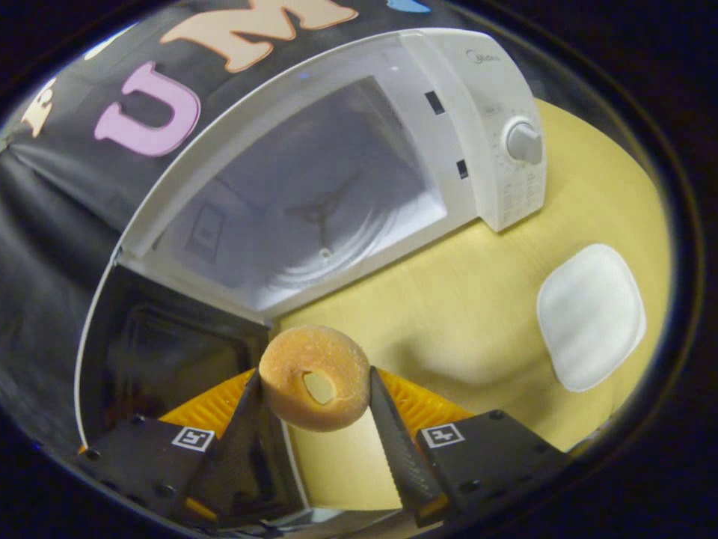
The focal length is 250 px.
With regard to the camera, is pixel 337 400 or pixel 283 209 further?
pixel 283 209

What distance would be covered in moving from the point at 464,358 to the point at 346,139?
37.0cm

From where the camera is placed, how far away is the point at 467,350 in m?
0.213

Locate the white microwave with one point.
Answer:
(492, 126)

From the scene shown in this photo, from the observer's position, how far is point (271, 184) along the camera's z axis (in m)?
0.376

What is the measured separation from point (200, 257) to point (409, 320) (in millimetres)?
270

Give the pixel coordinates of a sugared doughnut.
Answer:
(315, 375)

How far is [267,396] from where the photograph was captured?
107 mm

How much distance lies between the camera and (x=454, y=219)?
0.257 m

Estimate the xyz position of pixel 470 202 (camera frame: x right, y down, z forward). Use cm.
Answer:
(12.8, -8.3, 23.6)

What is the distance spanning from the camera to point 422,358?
0.760 ft

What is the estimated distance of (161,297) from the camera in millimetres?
189

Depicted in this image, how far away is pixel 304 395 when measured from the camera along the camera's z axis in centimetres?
10.8

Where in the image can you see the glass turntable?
[319,239]

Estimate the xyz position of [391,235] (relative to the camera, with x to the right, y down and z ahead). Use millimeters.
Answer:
(38, -44, 268)

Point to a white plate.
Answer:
(590,314)

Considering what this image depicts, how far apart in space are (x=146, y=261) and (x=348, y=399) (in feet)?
0.785

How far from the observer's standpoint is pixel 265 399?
10.8 cm

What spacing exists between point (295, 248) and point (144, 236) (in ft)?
0.657

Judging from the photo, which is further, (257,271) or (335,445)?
(257,271)

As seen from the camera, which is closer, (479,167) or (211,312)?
(479,167)
